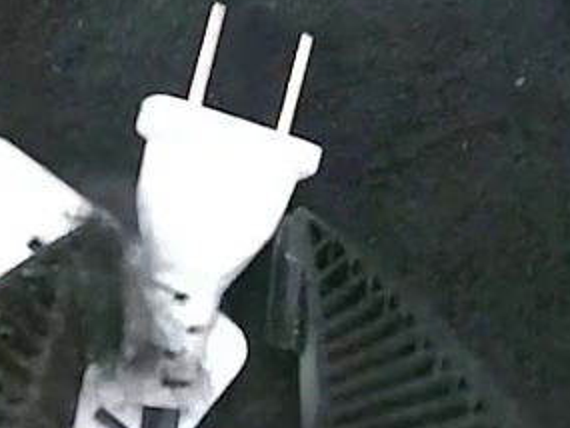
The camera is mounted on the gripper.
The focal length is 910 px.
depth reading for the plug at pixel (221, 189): 11.7 cm
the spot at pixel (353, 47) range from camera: 13.3 cm
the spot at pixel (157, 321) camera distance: 12.1 cm
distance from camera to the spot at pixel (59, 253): 11.5 cm
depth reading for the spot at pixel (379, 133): 13.7 cm
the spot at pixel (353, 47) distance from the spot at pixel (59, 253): 5.2 cm
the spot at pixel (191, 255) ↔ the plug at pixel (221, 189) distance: 1.0 cm
